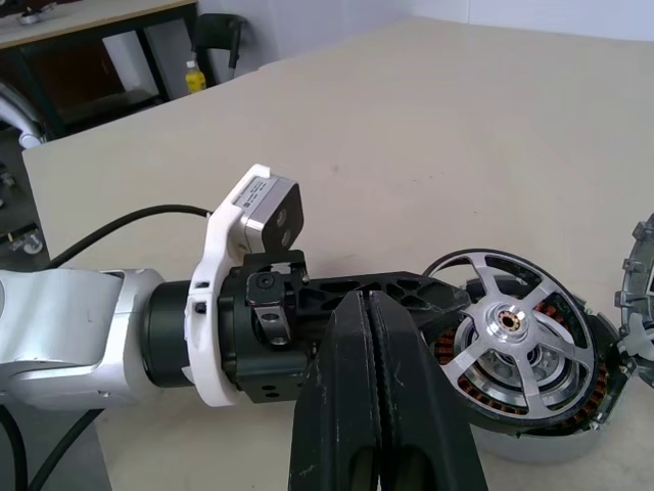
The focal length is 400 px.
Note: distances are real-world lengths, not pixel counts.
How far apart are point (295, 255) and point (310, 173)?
241mm

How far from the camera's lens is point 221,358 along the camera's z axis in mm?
153

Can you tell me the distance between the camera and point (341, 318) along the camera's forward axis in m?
0.081

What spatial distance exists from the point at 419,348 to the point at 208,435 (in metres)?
0.172

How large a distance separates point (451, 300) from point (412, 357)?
0.105 meters

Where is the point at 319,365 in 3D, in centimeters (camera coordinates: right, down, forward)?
(-0.1, 2.2, 7.2)

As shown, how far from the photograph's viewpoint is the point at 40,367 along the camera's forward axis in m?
0.148

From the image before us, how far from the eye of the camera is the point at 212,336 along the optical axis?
0.149 metres

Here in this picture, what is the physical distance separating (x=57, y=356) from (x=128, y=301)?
30mm

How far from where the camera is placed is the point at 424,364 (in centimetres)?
6.9

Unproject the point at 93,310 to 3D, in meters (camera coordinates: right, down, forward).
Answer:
(-0.090, 0.026, 0.157)

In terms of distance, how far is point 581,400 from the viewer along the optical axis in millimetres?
163

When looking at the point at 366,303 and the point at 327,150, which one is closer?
the point at 366,303

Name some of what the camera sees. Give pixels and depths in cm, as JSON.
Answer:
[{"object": "motor housing", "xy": [531, 408], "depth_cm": 16.1}, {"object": "spoked rotor", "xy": [521, 325], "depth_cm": 17.5}]

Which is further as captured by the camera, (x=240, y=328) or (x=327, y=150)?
(x=327, y=150)

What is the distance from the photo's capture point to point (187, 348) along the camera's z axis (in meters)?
0.157

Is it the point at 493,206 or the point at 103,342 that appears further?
the point at 493,206

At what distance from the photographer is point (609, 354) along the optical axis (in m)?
0.179
